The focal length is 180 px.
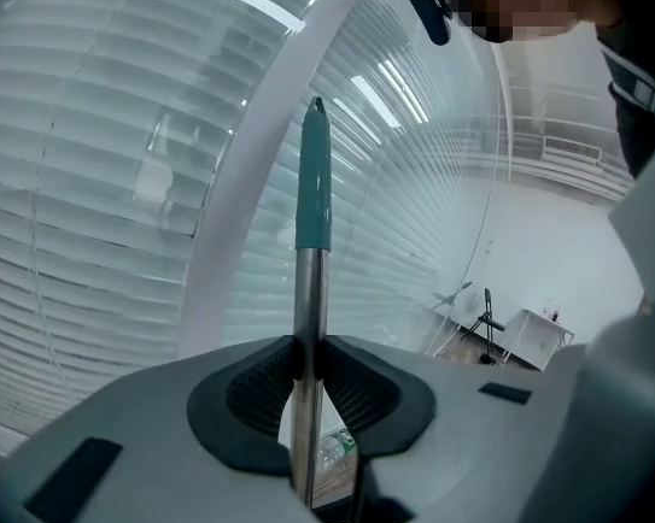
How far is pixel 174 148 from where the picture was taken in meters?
0.09

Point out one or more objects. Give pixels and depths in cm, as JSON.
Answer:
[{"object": "silver pole", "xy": [309, 301], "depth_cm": 10.0}, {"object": "teal end grip", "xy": [314, 187], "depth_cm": 9.9}]

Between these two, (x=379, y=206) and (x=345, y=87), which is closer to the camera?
(x=345, y=87)

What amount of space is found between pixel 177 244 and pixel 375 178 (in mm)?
242

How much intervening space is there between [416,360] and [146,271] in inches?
7.51

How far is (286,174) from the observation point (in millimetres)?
153

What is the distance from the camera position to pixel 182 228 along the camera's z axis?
0.11 m

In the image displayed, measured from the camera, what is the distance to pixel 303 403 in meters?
0.10

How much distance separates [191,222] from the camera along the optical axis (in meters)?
0.12

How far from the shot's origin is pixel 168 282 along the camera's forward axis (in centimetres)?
12.3

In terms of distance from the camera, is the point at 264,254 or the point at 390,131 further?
the point at 390,131

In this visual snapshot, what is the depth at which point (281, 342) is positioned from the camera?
94 millimetres

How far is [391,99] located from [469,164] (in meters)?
0.45

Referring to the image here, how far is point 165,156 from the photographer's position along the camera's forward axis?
0.09 m

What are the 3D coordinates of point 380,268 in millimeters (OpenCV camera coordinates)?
(99, 13, 337)

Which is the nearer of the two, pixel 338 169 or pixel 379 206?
pixel 338 169

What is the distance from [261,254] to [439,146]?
0.40 metres

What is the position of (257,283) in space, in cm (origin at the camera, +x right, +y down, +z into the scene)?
(-7.5, 2.5, 18.6)
